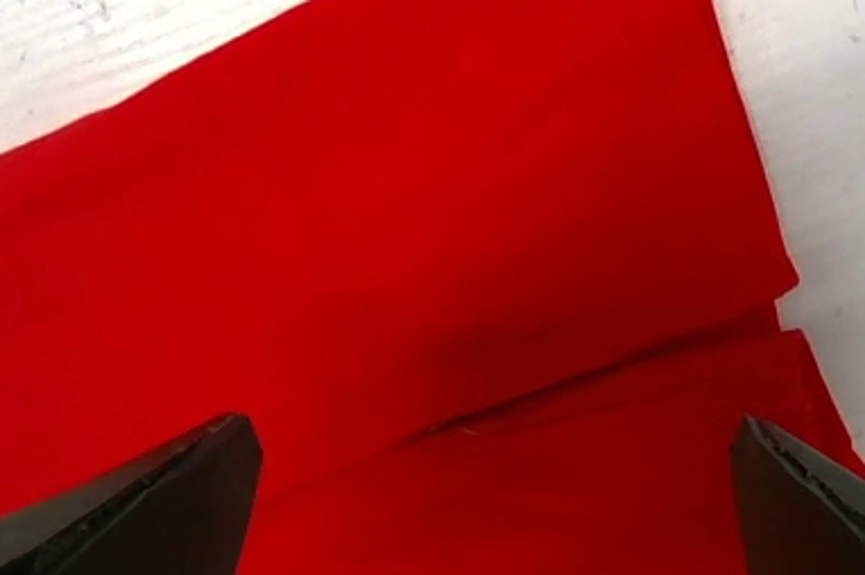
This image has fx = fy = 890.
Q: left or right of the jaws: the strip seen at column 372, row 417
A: left
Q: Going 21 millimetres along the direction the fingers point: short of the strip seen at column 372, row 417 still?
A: yes
